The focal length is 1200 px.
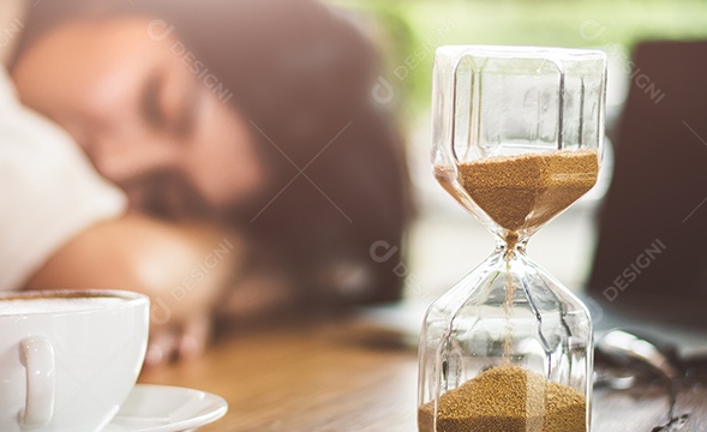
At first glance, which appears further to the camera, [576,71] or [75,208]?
[75,208]

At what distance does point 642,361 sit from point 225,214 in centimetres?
62

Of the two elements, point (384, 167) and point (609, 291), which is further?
point (384, 167)

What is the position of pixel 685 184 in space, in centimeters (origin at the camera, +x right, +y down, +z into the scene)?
(34, -3, 124)

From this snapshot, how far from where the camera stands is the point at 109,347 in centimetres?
66

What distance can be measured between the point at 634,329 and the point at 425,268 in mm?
767

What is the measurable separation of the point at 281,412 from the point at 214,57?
773 mm

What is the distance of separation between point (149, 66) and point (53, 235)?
11.0 inches

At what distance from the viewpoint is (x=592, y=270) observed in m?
1.32

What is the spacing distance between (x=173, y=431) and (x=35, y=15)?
3.38 ft

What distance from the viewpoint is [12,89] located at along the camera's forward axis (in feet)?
4.61

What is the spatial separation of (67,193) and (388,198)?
21.3 inches

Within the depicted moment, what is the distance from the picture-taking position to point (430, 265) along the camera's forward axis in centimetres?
185

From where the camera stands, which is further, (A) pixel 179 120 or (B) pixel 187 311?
(A) pixel 179 120

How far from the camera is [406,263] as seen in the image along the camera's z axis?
158 cm

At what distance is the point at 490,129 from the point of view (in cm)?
73

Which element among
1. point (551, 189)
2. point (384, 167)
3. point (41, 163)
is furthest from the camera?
point (384, 167)

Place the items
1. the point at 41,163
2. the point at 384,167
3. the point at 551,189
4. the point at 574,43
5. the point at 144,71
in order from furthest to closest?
the point at 574,43 > the point at 384,167 > the point at 144,71 > the point at 41,163 > the point at 551,189

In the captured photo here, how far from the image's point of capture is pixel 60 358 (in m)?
0.64

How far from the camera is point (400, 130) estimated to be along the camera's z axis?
165 centimetres

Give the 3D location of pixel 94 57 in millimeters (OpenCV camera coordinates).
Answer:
(-303, -186, 1386)

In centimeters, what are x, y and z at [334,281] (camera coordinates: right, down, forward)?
(-2, 8, 153)

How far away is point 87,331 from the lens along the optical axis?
2.12 feet
